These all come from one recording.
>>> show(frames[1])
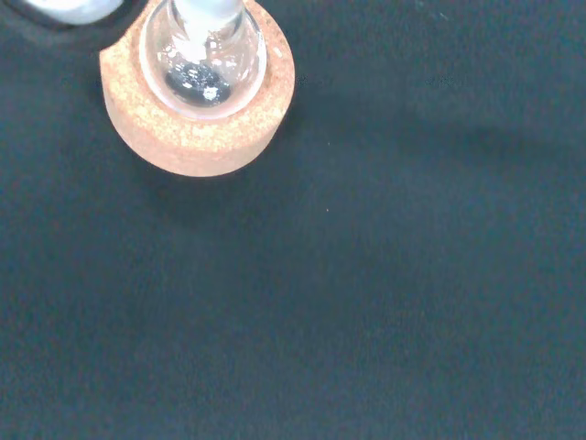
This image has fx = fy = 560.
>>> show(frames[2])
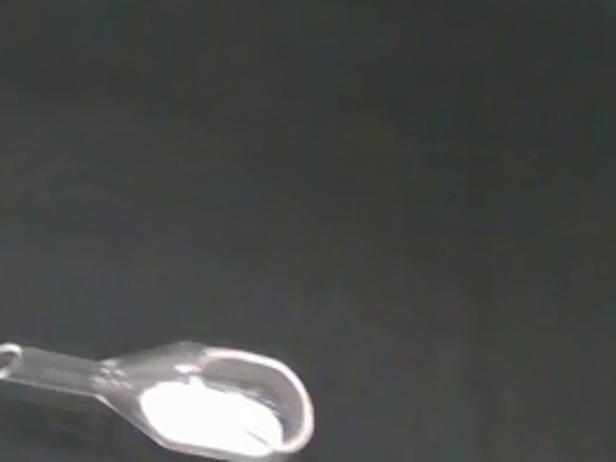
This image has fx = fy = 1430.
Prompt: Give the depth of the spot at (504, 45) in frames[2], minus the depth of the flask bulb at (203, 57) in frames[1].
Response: 415 millimeters

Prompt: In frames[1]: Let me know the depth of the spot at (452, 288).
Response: about 266 millimeters

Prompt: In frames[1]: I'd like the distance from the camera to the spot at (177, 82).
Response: about 221 millimeters

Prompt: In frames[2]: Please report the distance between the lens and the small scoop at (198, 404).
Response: about 466 millimeters

